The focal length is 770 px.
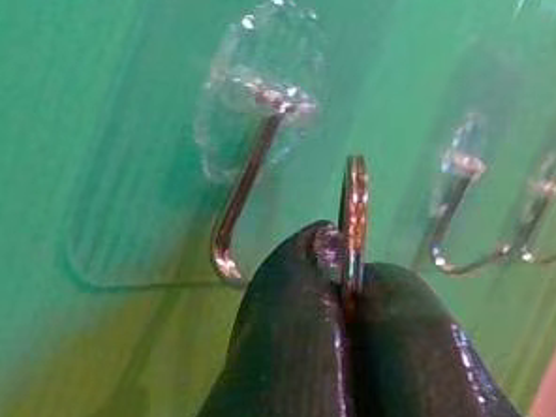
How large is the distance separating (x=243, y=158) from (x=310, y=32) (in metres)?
0.020

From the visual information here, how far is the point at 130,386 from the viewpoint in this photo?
0.347 feet

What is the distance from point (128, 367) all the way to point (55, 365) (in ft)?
0.047

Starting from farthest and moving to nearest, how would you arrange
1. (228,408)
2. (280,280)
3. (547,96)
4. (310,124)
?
(547,96) > (310,124) > (280,280) > (228,408)

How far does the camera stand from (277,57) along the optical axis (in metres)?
0.103

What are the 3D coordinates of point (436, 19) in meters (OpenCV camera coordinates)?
(0.028, -0.033, 0.134)

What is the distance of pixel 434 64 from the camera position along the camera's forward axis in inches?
5.56

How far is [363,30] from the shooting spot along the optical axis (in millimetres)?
116

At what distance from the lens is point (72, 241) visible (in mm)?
85

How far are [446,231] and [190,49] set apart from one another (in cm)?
11.1

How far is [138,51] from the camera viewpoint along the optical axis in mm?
82

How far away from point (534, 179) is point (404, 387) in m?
0.183

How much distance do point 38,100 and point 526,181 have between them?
184 mm

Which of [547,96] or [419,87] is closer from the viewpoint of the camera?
[419,87]

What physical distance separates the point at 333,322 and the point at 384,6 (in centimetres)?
5.6

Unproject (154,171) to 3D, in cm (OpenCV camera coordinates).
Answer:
(-1.5, -0.4, 9.1)

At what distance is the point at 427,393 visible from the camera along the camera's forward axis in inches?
2.64

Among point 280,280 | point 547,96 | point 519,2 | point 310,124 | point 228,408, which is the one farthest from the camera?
point 547,96

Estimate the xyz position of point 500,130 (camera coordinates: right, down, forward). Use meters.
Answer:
(0.055, -0.019, 0.189)

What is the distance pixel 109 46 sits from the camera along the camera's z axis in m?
0.078

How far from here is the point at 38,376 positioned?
0.089 metres

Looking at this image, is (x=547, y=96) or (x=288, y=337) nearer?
(x=288, y=337)

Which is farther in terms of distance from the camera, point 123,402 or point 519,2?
point 519,2
